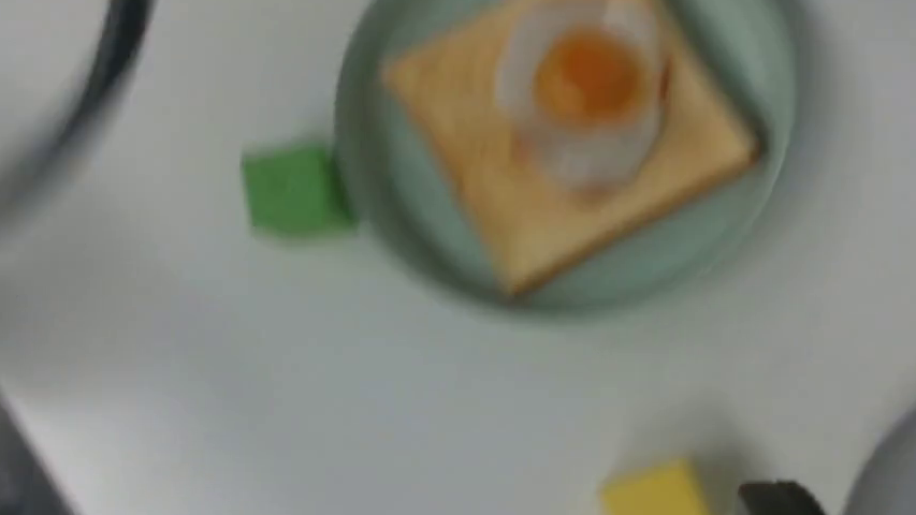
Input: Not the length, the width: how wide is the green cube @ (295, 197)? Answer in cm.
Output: 3.8
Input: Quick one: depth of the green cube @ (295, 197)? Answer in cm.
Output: 39.5
